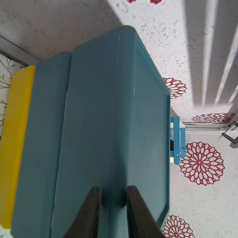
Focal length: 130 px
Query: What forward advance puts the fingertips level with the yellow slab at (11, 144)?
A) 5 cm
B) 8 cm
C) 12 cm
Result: B
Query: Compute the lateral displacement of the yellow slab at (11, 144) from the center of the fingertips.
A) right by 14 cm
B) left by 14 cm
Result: B
